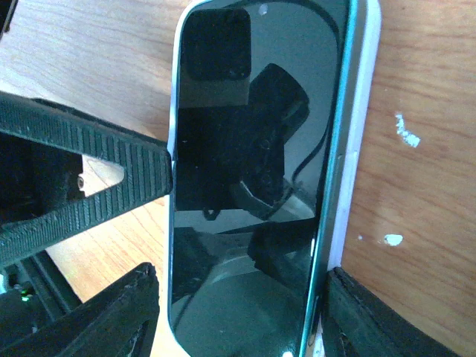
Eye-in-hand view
Question: Compute the lateral displacement of the phone at (271, 76) from the center of the fingertips. Roughly is fine. Answer in a sentence.
Answer: Lining my fingers up with the phone at (271, 76) takes a sideways move of 0.01 metres right.

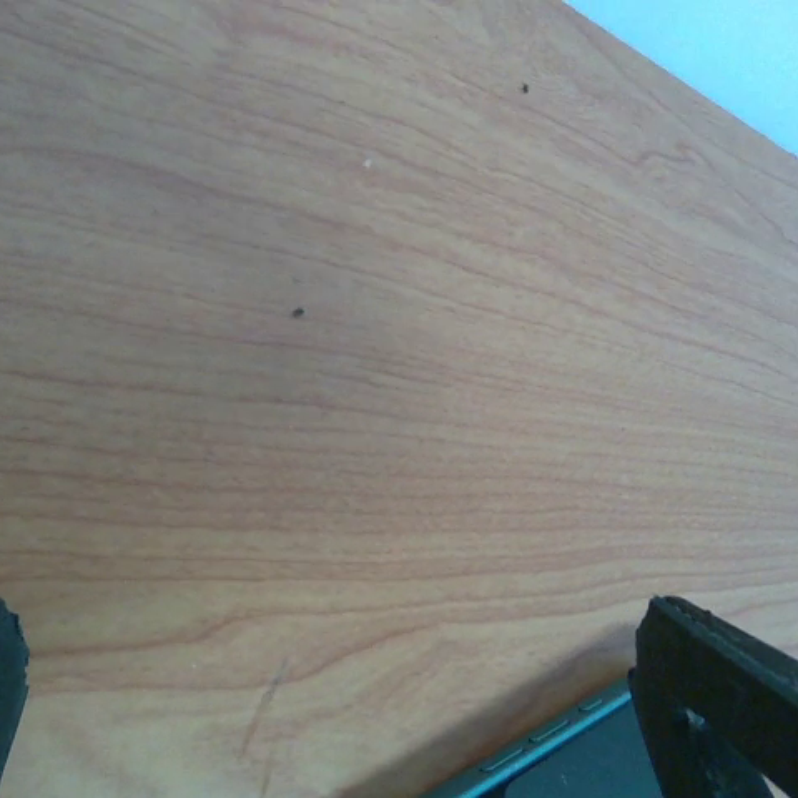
Question: Compute the lateral displacement of the phone at (586, 755) from the center of the fingertips. Roughly is fine. Answer in a sentence.
Answer: Lining my fingers up with the phone at (586, 755) takes a sideways move of 0.06 metres right.

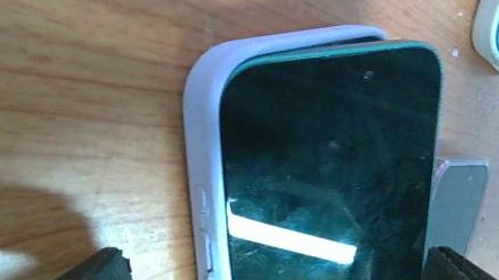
Question: Compute the lateral displacement of the phone at (312, 137) from the center of the fingertips. Roughly is fine. Answer in a sentence.
Answer: Lining my fingers up with the phone at (312, 137) takes a sideways move of 0.01 metres right.

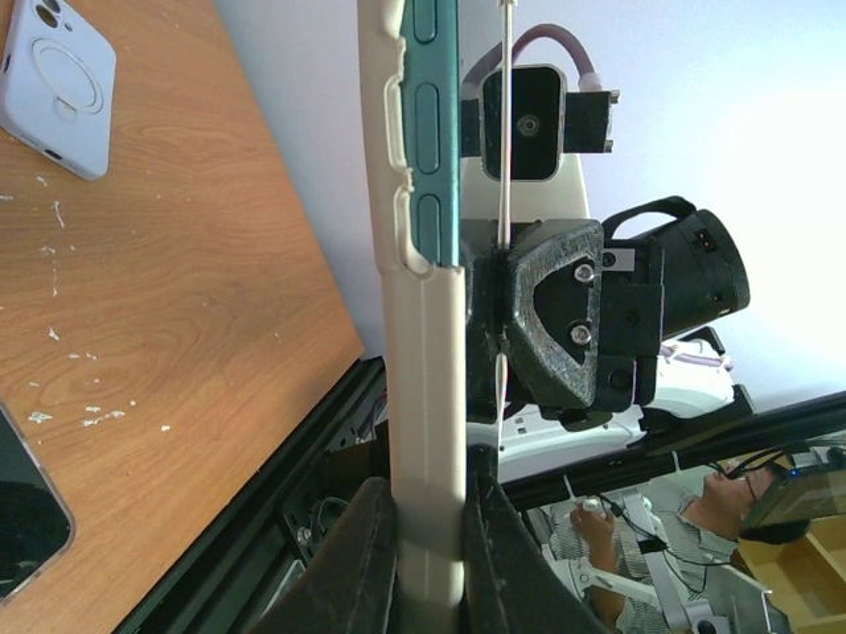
Question: Compute the lateral displacement of the phone at (57, 78) from the center of the fingertips. Roughly is fine. Answer in a sentence.
Answer: Lining my fingers up with the phone at (57, 78) takes a sideways move of 0.27 metres left.

